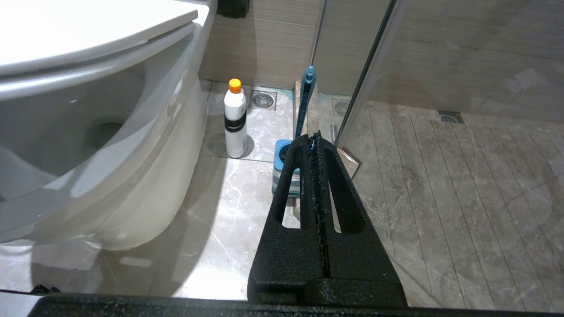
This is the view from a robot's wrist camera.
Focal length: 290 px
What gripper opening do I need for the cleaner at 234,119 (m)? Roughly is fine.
0.06 meters.
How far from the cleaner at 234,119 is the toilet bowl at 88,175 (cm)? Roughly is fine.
43 centimeters.
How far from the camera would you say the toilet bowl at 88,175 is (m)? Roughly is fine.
0.39 meters.
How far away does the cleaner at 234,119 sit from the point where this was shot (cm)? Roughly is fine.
78 centimeters.
